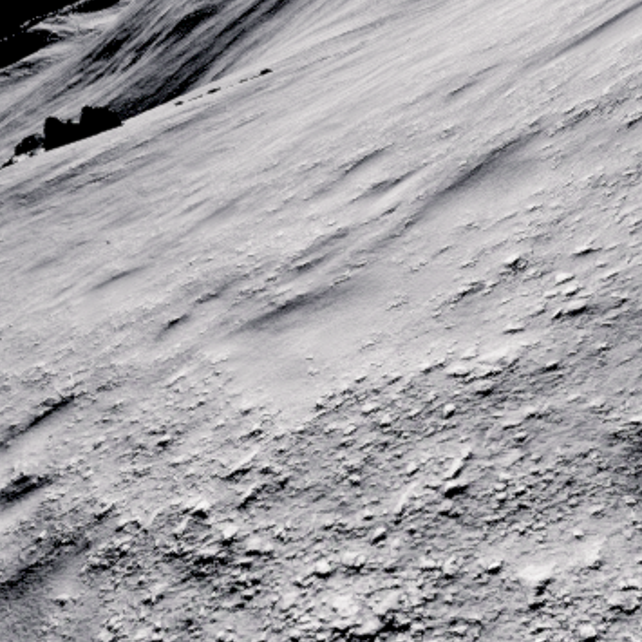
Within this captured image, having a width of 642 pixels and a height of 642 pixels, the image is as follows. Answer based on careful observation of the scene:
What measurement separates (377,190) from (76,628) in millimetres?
4505

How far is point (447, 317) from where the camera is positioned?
3141mm

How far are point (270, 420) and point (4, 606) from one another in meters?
1.82

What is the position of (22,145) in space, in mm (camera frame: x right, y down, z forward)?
(-36895, -21415, 70231)

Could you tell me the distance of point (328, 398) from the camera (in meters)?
3.00

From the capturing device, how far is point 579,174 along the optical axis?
3.79 metres

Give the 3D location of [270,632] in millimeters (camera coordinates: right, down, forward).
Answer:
(-181, 1126, 1953)

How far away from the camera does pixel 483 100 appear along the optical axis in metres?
6.37

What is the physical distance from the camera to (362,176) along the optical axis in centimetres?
626

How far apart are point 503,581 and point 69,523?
253 cm

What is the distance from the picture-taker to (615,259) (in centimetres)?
288

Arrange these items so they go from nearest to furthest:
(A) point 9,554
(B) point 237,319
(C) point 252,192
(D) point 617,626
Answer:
(D) point 617,626, (A) point 9,554, (B) point 237,319, (C) point 252,192

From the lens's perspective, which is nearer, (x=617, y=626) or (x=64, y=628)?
(x=617, y=626)

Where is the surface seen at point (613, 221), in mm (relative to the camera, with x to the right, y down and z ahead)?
(1382, -447, 3180)

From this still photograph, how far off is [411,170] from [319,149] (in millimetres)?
2591

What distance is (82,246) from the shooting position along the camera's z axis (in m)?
10.6

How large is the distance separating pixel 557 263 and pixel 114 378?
3489 mm

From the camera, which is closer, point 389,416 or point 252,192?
point 389,416

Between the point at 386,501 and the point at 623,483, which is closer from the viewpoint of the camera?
the point at 623,483

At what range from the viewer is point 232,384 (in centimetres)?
372

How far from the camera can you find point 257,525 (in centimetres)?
244

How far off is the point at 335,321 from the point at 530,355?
57.3 inches

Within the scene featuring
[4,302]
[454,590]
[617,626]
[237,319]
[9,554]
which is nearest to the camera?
[617,626]
